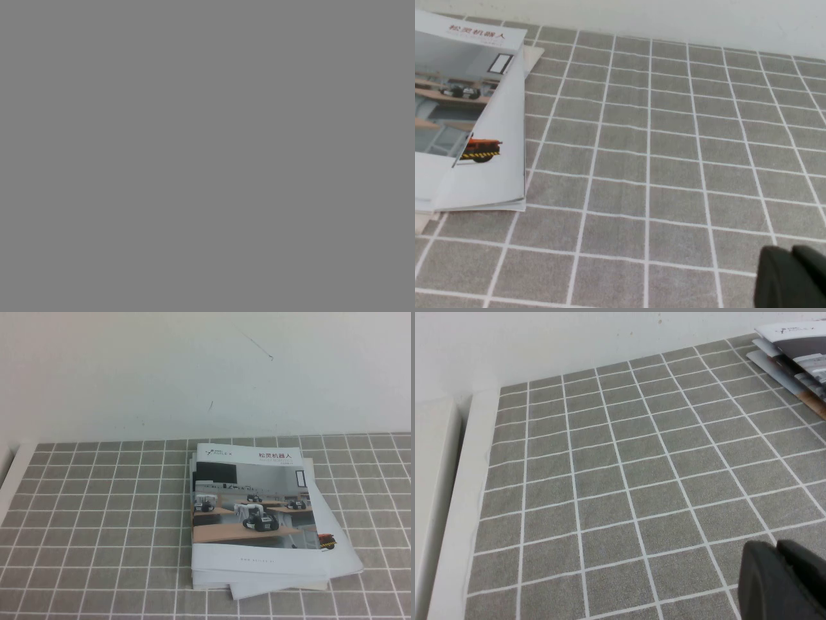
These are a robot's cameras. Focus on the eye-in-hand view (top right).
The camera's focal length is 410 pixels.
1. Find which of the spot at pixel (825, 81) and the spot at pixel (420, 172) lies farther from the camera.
The spot at pixel (825, 81) lies farther out.
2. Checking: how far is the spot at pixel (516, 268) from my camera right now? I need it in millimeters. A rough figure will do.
Approximately 218mm.
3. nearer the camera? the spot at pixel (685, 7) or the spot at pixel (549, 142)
The spot at pixel (549, 142).
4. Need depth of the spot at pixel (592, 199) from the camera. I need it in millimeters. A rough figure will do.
About 262mm from the camera.
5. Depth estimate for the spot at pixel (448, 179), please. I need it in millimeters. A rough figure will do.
About 249mm from the camera.
